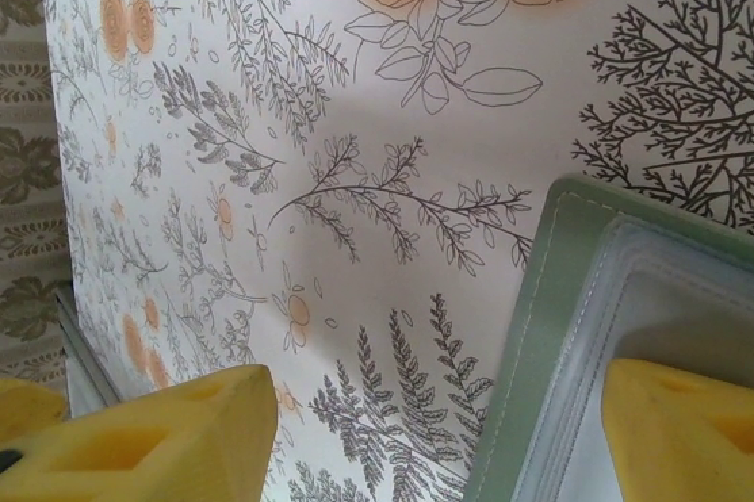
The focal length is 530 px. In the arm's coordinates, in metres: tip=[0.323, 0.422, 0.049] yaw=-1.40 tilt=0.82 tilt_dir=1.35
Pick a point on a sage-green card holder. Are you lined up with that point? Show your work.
Sage-green card holder: at (639, 279)
Going straight down, the gripper lands at: (533, 334)
Offset right in the image ≈ 0.023 m
Offset up in the image ≈ 0.018 m
Image right, in the arm's axes = (cos(yaw), sin(yaw)) = (cos(-1.40), sin(-1.40)) = (0.170, -0.985)
Image up, in the arm's axes = (-sin(yaw), cos(yaw)) = (0.985, 0.170)
Move = offset right × image right + offset up × image up = 0.023 × (0.170, -0.985) + 0.018 × (0.985, 0.170) = (0.022, -0.020) m
Goal = tip + move = (0.323, 0.422) + (0.022, -0.020) = (0.345, 0.402) m
Length of the move = √(0.022² + (-0.020)²) = 0.030 m
Lined up (within 0.02 m)? 0.030 ≥ 0.02, so no
